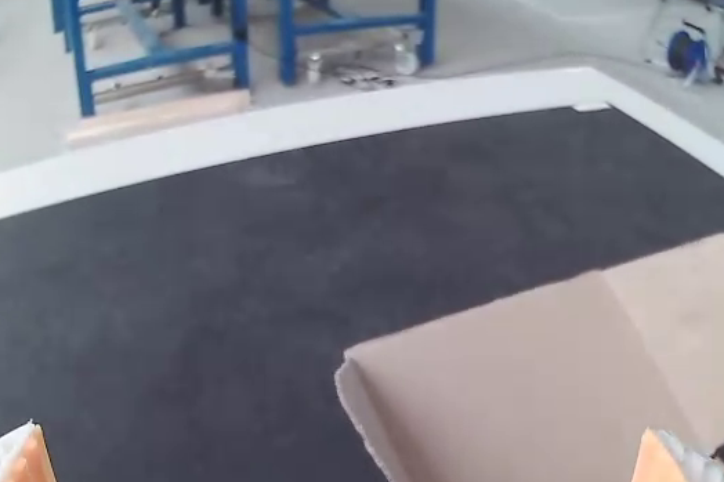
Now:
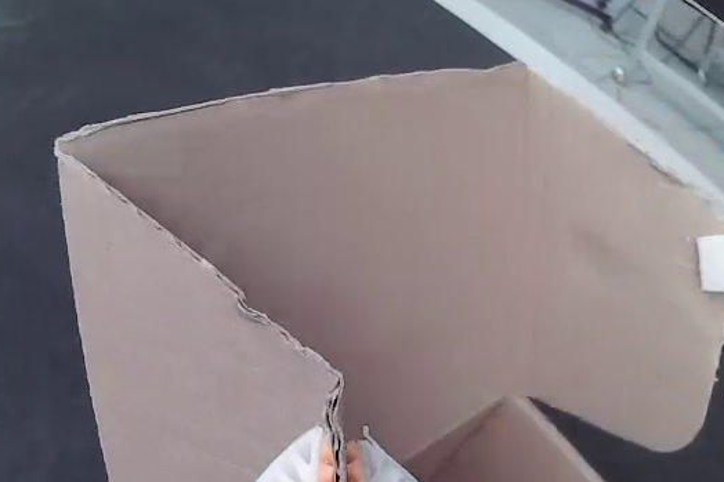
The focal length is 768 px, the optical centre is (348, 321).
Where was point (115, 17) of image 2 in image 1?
[375, 174]
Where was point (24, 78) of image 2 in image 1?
[307, 235]
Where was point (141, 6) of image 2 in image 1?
[395, 161]
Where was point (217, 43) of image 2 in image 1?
[470, 193]
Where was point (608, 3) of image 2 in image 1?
out of view
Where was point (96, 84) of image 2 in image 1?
[373, 239]
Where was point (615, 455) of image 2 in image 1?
out of view
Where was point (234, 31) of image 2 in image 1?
[481, 179]
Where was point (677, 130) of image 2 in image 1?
out of view
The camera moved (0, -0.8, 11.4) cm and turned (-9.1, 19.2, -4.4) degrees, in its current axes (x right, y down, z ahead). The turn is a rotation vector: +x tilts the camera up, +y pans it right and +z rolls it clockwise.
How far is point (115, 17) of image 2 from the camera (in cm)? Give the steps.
Same point in image 1: (375, 174)
Lens distortion: too large to triangulate
Depth ≈ 62.4 cm
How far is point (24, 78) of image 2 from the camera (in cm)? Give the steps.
Same point in image 1: (307, 235)
Lens distortion: too large to triangulate
Depth ≈ 51.7 cm
